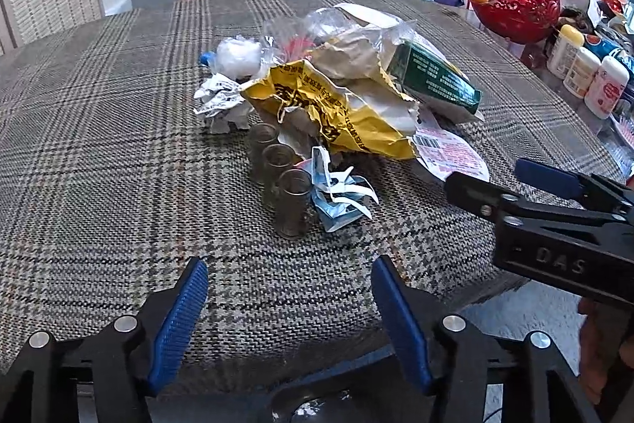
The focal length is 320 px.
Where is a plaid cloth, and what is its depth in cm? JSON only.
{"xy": [66, 183], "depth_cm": 19.2}
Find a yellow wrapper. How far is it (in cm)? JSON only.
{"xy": [346, 120], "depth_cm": 16.9}
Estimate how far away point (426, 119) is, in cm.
23.2
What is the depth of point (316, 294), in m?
0.16
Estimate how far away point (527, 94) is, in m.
0.32
